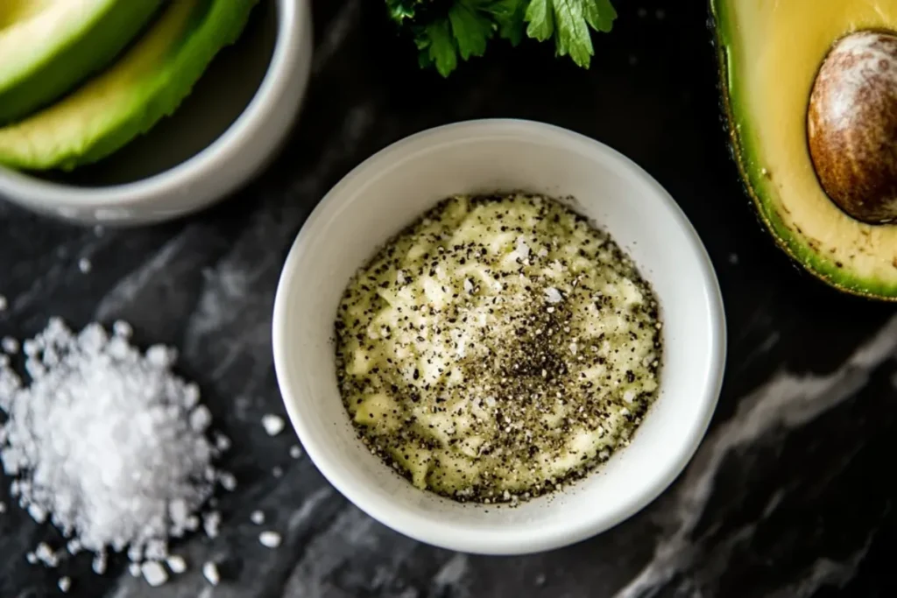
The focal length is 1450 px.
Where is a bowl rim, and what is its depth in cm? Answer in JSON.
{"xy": [523, 531], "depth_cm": 28.4}
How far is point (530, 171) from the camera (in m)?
0.299
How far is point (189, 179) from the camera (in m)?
0.260
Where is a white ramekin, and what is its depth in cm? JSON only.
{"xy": [498, 171], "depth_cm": 30.0}
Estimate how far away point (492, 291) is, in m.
0.292
